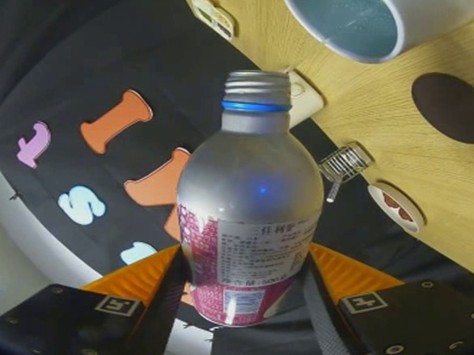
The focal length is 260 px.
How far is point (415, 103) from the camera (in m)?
0.253
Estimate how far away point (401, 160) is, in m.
0.402
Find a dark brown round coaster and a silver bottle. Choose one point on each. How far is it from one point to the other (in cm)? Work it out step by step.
Dark brown round coaster: pixel (450, 103), depth ≈ 19.6 cm
Silver bottle: pixel (249, 190), depth ≈ 9.6 cm
Difference in the image plane ≈ 22.7 cm
Depth difference = 19.6 - 9.6 = 10.0 cm
Distance = sqrt(difference in the image plane^2 + depth difference^2) = sqrt(22.7^2 + 10.0^2) = 24.8 cm
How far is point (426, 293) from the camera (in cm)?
6.5
